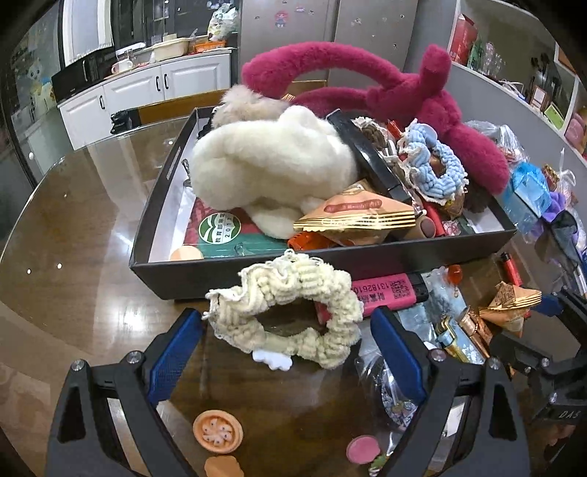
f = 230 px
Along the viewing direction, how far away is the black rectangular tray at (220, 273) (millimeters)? 102 mm
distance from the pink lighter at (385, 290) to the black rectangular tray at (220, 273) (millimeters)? 96 mm
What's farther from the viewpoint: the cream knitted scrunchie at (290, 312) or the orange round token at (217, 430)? the cream knitted scrunchie
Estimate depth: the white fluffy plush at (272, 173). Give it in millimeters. 106 mm
